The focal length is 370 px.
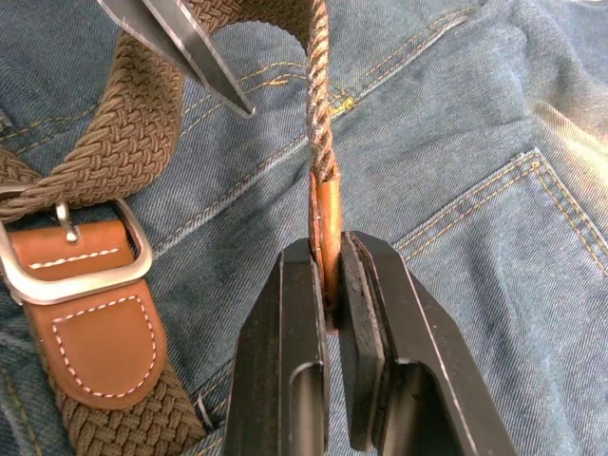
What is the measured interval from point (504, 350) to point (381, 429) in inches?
5.31

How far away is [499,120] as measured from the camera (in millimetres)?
201

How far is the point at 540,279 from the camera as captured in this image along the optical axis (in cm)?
18.7

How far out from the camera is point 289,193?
15.8cm

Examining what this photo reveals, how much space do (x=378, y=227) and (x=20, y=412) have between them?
0.146m

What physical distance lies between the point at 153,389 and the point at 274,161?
9.8 cm

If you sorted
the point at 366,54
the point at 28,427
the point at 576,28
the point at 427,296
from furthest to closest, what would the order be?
1. the point at 576,28
2. the point at 366,54
3. the point at 28,427
4. the point at 427,296

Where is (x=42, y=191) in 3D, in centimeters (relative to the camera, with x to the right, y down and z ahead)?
(-7.9, -1.0, 11.2)

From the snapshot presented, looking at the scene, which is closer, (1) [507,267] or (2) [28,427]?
(2) [28,427]

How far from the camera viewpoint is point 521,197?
0.192 metres

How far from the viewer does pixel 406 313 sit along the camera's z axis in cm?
6.5

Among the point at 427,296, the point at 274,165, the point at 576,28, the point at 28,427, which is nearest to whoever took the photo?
the point at 427,296

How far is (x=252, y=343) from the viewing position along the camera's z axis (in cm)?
6.3

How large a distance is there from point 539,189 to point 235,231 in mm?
159

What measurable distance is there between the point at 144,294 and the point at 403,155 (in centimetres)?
13.3

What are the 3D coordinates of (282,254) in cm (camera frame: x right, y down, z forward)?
(-0.5, 0.7, 8.2)

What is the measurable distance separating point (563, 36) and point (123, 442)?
0.960ft

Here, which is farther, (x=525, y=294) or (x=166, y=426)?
(x=525, y=294)

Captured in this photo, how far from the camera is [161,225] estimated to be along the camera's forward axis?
0.462 ft

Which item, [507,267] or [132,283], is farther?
[507,267]

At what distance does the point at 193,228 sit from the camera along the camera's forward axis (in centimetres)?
14.5

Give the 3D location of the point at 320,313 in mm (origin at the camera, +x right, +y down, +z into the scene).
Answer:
(3, 16, 67)

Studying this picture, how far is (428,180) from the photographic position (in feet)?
0.611
